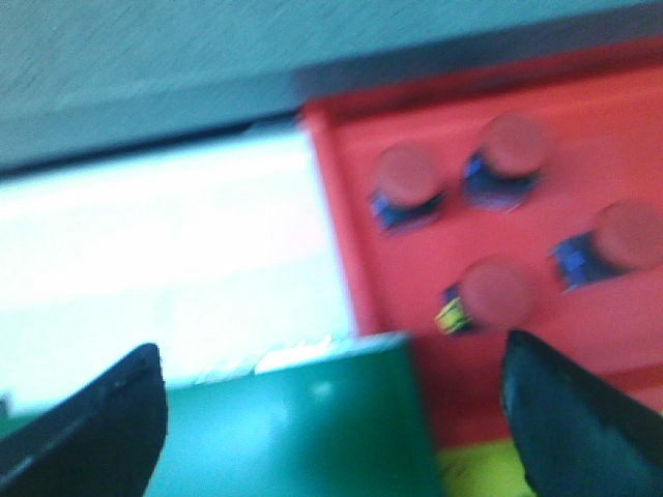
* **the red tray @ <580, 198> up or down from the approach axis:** Down
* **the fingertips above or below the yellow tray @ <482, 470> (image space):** Above
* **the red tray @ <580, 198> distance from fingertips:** 29 centimeters
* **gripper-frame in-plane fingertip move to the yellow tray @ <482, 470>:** Right by 9 centimeters and down by 16 centimeters
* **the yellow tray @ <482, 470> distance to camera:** 30 centimeters
